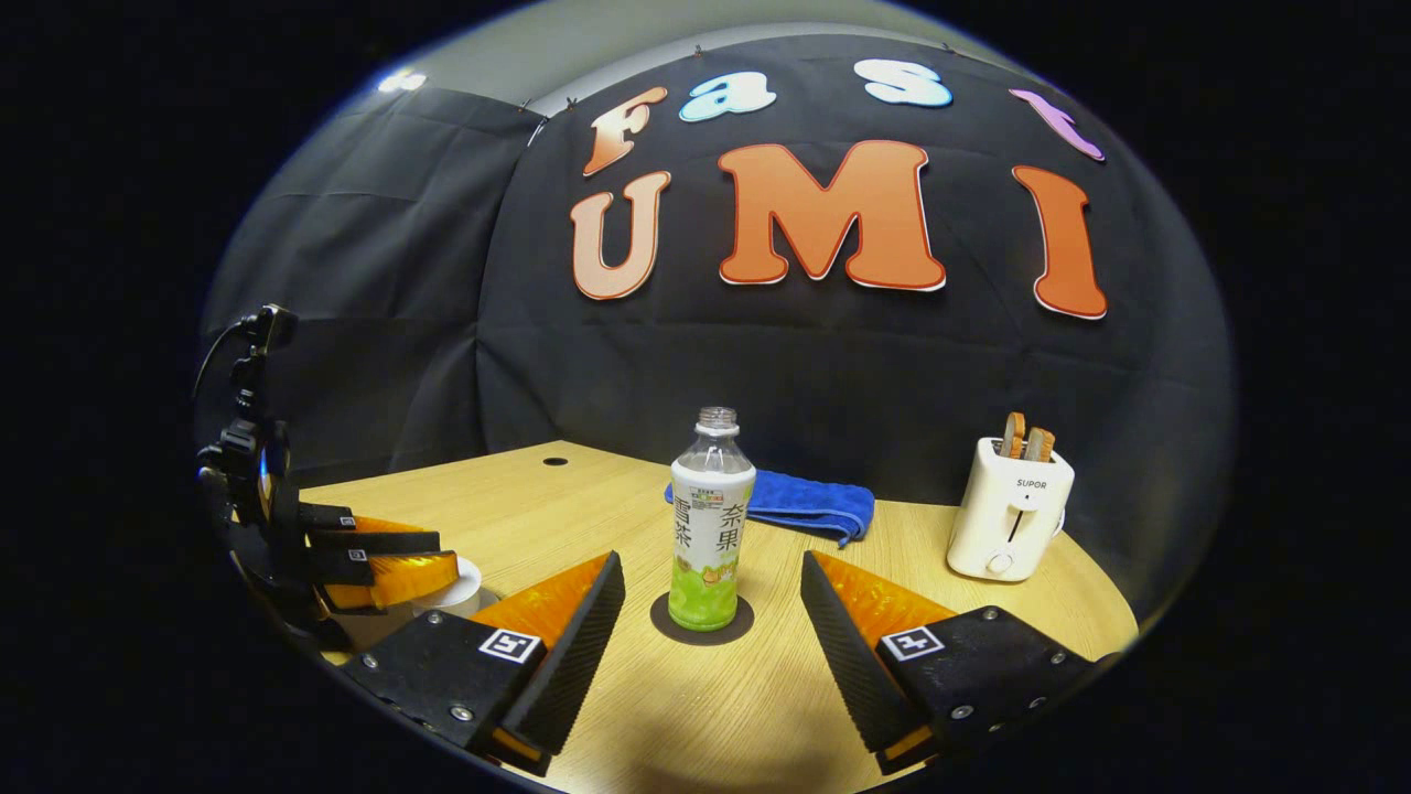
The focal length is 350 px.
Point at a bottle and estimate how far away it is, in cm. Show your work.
Location: (711, 518)
Edges: (674, 519), (744, 520)
Apparent size = √((744 - 674)² + (520 - 519)²) = 70 px
True size ≈ 4.5 cm
Distance = focal length · true size / apparent size = 350 · 4.5 / 70 = 22.5 cm
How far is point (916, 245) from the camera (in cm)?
37.7
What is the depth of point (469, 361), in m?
0.833
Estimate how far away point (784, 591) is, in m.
0.297
